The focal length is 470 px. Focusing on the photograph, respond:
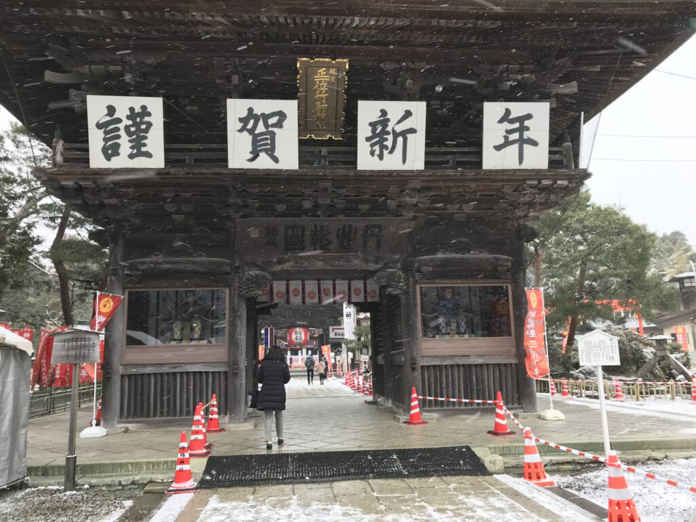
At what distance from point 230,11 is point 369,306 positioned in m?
9.04

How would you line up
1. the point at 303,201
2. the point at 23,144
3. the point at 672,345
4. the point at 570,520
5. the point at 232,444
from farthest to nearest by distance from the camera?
the point at 672,345 → the point at 23,144 → the point at 303,201 → the point at 232,444 → the point at 570,520

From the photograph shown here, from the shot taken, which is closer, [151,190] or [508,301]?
[151,190]

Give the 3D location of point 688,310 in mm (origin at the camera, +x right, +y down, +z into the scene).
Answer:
(26837, 3923, 37285)

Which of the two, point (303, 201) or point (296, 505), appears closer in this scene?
point (296, 505)

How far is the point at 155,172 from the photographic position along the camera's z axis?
8.75m

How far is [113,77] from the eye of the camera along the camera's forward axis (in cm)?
894

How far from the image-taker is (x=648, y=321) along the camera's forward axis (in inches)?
936

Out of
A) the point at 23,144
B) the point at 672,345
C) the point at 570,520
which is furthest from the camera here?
the point at 672,345

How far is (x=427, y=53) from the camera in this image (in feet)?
29.7

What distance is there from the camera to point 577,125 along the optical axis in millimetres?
10389

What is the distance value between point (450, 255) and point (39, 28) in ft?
29.0

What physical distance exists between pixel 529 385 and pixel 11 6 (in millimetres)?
11941

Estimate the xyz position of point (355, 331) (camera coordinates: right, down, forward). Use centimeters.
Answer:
(48, 475, 3168)

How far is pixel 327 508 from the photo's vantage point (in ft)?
17.9

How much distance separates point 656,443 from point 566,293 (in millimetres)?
15337

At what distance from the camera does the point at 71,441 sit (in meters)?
6.57

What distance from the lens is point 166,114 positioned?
10.2m

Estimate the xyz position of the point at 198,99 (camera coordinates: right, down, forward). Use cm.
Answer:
(-309, -333, 976)

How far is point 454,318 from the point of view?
36.1 ft

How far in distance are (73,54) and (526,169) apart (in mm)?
8730

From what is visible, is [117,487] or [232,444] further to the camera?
[232,444]

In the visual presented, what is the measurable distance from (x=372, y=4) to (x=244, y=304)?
6390mm
